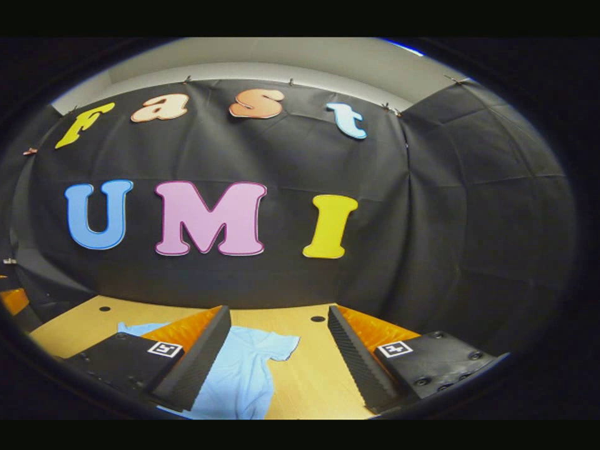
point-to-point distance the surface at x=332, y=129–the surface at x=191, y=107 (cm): 61.1
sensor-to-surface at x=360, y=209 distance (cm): 82.1
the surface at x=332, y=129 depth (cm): 76.8
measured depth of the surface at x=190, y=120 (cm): 58.6
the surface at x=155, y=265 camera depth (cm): 56.3
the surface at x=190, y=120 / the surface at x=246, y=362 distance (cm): 96.2
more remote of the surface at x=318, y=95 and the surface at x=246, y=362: surface at x=318, y=95
